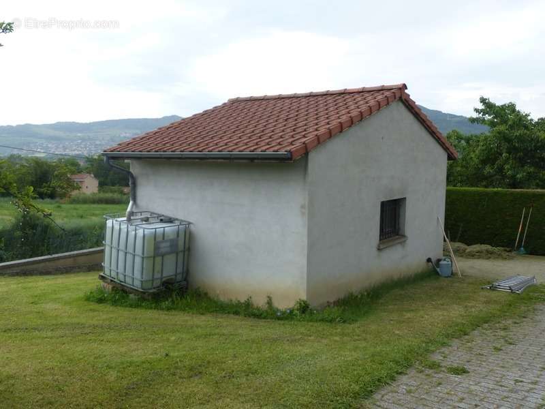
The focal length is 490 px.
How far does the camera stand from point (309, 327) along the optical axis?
707 cm

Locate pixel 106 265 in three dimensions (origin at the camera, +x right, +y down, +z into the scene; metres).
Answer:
(-3.12, 1.15, 9.22)

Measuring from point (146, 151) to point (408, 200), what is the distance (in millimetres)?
5735

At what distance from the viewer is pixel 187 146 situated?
8.94 m

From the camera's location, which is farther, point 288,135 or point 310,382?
point 288,135

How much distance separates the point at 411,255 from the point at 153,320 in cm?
627

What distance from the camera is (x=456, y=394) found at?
4820mm

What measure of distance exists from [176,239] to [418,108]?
5929 millimetres

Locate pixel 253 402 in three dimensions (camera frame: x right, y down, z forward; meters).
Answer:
(-0.17, 1.77, 4.39)

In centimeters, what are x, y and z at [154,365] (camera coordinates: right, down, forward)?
(-123, 169, 514)

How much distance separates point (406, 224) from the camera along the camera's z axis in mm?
10938

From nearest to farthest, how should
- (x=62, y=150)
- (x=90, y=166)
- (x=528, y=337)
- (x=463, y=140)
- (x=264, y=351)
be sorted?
1. (x=264, y=351)
2. (x=528, y=337)
3. (x=463, y=140)
4. (x=90, y=166)
5. (x=62, y=150)

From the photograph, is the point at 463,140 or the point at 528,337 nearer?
the point at 528,337

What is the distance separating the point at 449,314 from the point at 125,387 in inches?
220

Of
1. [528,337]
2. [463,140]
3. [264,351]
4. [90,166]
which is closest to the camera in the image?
[264,351]

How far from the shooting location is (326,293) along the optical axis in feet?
27.3

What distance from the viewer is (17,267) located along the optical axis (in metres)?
13.8

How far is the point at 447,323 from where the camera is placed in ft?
24.7

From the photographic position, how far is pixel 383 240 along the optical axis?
10.4m

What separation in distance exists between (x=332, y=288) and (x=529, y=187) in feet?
47.2

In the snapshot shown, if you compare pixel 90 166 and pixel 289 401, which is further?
pixel 90 166

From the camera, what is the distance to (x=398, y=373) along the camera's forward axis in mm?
5258

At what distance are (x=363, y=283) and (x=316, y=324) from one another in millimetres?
2275
